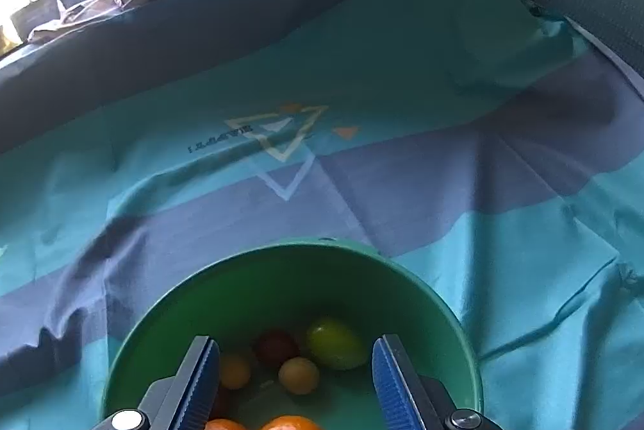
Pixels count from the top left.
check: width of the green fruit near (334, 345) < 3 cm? no
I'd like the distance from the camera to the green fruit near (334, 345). 25.4 cm
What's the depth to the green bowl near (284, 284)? 26.4 cm
